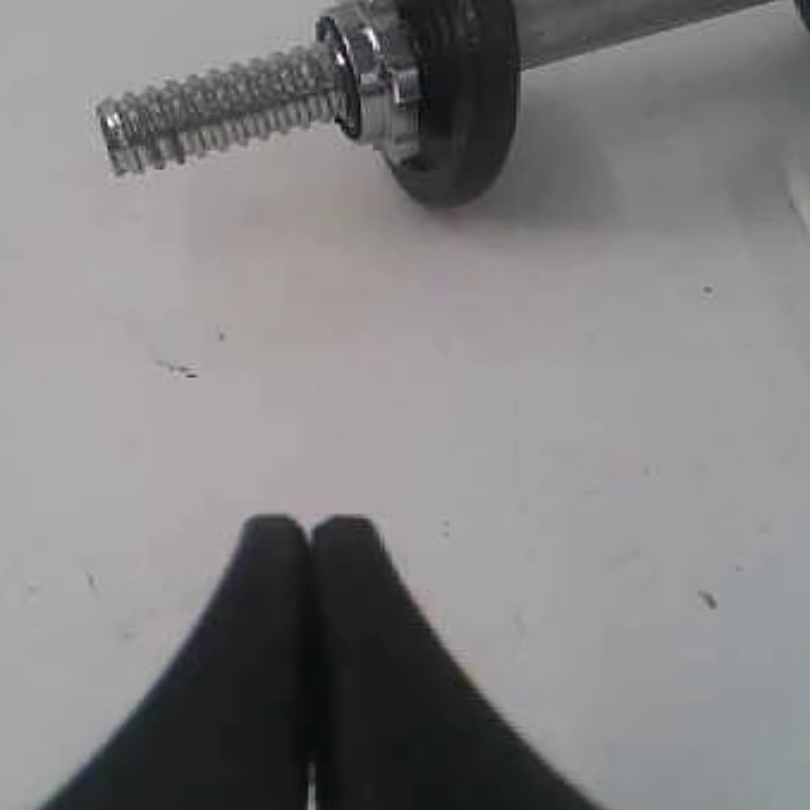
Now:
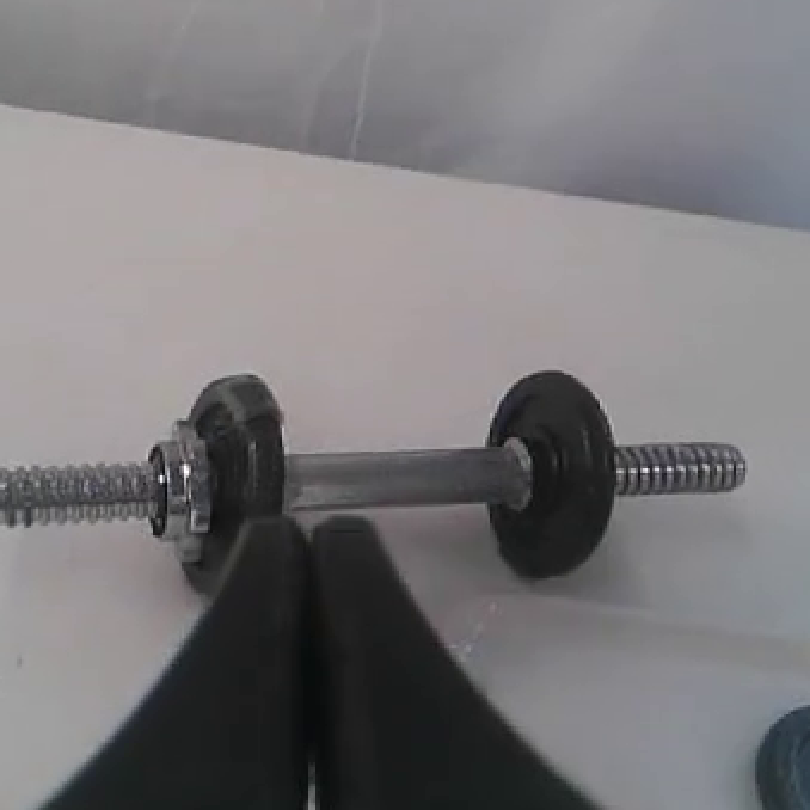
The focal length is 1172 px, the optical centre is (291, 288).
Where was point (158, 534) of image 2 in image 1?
[354, 135]
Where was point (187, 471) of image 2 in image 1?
[373, 37]
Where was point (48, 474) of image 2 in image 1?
[188, 87]
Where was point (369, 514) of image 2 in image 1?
[634, 84]
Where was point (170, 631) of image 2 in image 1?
[406, 264]
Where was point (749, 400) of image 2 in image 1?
out of view
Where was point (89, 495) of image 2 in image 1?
[249, 102]
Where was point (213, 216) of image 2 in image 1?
out of view
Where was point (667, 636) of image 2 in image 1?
out of view
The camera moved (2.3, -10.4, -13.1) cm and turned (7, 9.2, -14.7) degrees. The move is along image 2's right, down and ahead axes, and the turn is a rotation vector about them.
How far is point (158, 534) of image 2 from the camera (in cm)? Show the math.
Match in image 1: (354, 135)
Lens distortion: small
With the camera's turn undone = (354, 135) rotated by (-7, -9.2, 14.7) degrees = (186, 274)
Disparity in y = 274 - 534 = -260 px
Pixels from centre = 274 - 288 = -14 px
Depth = (focal length * move down - pixels from centre * move ahead) / disparity = (1172 * (-10.4) - (-14) * (-13.1)) / (-260) = (-12188.8 - 183.4) / (-260) = -12372.2 / (-260) = 47.6 cm
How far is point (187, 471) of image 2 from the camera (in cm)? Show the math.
Match in image 1: (373, 37)
Lens distortion: small
With the camera's turn undone = (373, 37) rotated by (-7, -9.2, 14.7) degrees = (228, 187)
Disparity in y = 187 - 471 = -284 px
Pixels from centre = 187 - 288 = -101 px
Depth = (focal length * move down - pixels from centre * move ahead) / disparity = (1172 * (-10.4) - (-101) * (-13.1)) / (-284) = (-12188.8 - 1323.1) / (-284) = -13511.9 / (-284) = 47.6 cm
